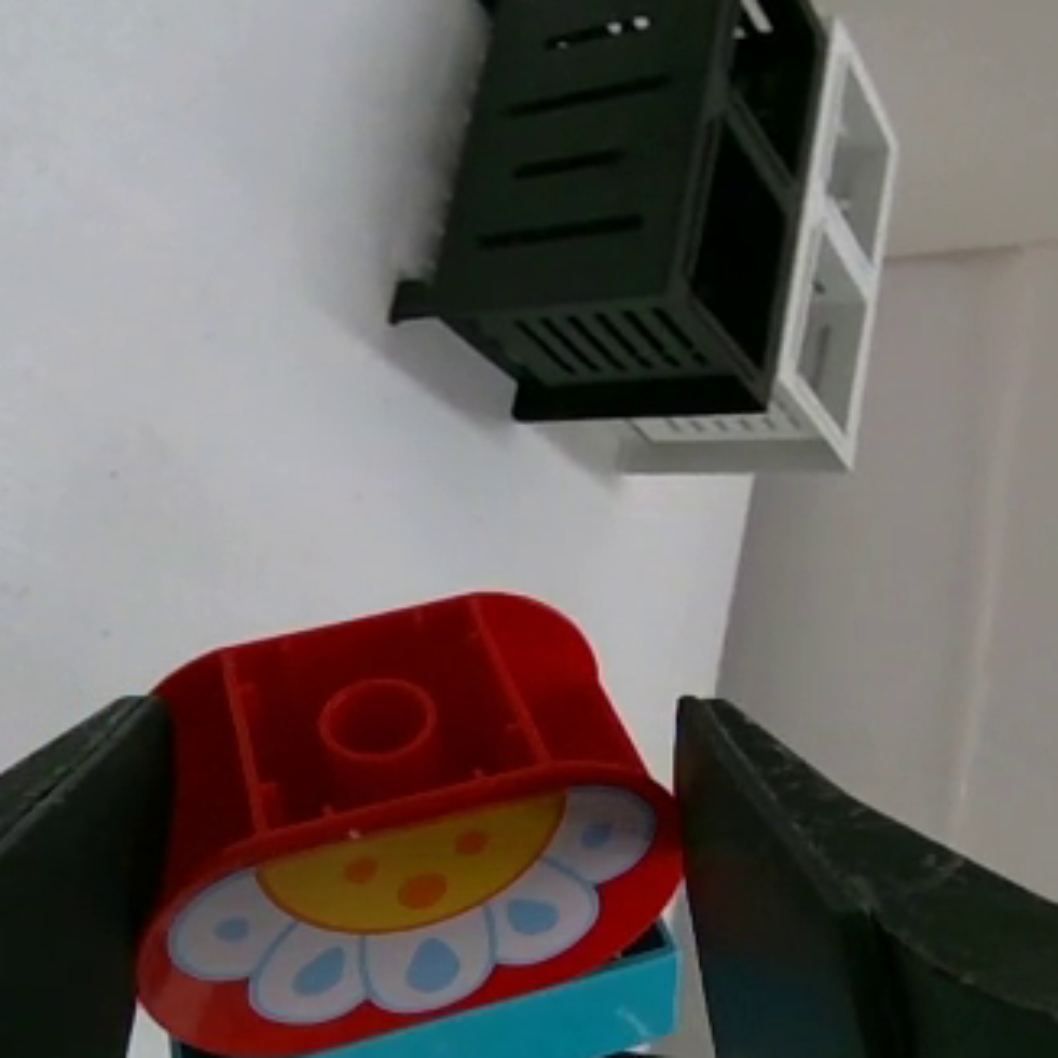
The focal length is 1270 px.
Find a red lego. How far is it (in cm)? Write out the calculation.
Pixel: (425, 826)
Edges: (168, 874), (640, 763)
Apparent size = √((640 − 168)² + (874 − 763)²) = 485 px
True size ≈ 5.2 cm
Distance from the camera = focal length × true size ÷ apparent size = 1270 × 5.2 ÷ 485 = 13.6 cm
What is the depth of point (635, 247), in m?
0.48
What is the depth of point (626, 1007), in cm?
16.1
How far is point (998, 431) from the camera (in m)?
0.84
